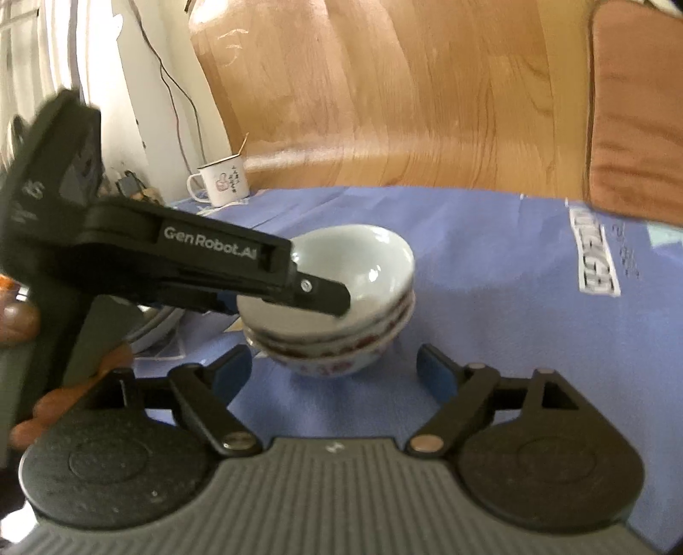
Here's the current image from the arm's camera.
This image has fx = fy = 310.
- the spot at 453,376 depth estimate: 9.2cm
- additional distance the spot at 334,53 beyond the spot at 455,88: 6.2cm
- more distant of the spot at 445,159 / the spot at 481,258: The spot at 445,159
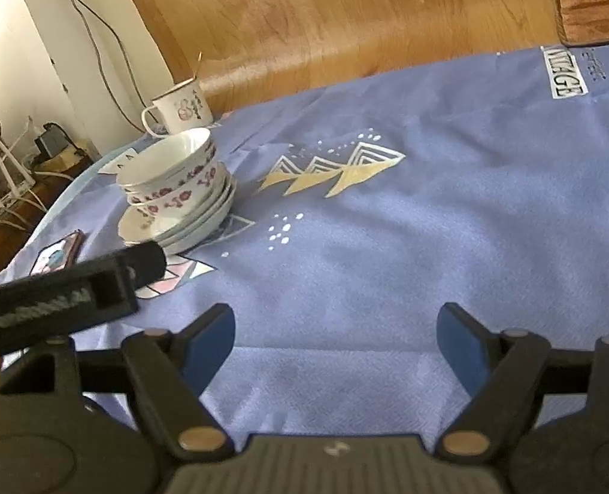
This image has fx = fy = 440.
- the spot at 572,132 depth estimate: 27.9cm
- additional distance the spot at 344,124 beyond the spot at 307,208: 12.5cm
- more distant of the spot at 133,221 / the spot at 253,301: The spot at 133,221
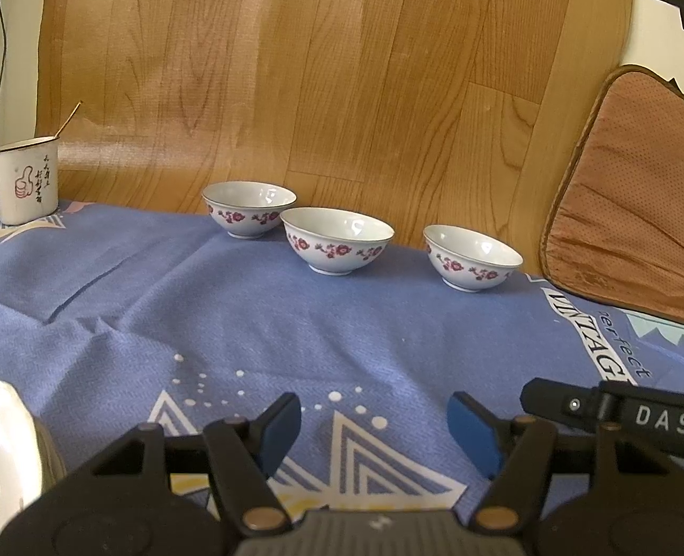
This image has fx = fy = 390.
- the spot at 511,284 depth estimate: 34.8cm
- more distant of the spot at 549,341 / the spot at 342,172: The spot at 342,172
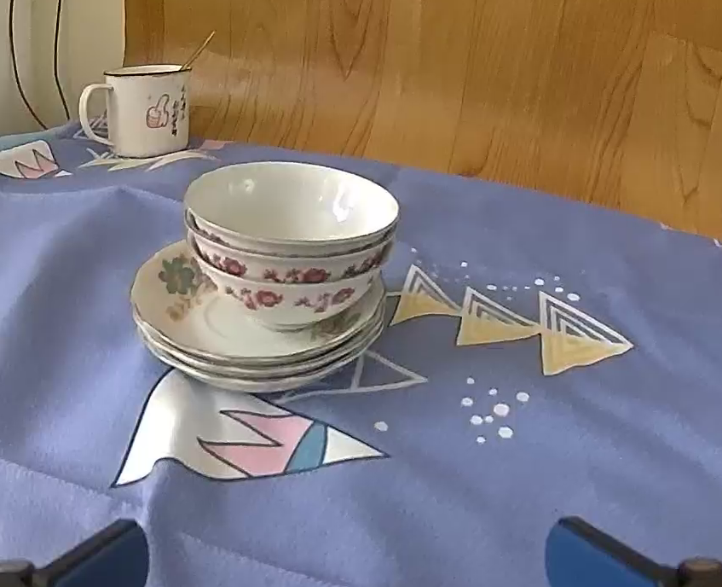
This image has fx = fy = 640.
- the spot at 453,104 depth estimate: 64.3cm
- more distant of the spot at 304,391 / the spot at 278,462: The spot at 304,391
